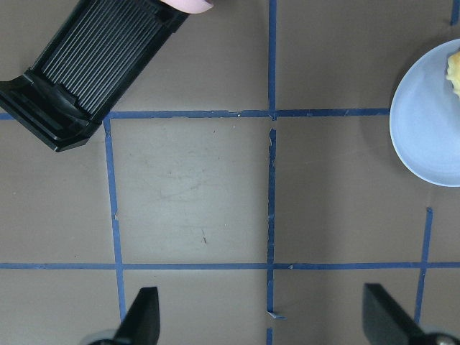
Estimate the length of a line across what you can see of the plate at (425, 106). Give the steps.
True size ≈ 16.8 cm
Opposite edges: (424, 55), (424, 179)
Size in pixels = 179 - 55 = 124 px
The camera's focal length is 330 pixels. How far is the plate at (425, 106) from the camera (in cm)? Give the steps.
Depth = focal length · true size / size in pixels = 330 · 16.8 / 124 = 44.7 cm
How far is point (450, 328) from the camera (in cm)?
54.7
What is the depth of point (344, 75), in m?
0.465
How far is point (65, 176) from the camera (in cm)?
50.2
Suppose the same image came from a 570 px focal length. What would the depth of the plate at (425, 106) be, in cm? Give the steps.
Depth = focal length · true size / size in pixels = 570 · 16.8 / 124 = 77.2 cm
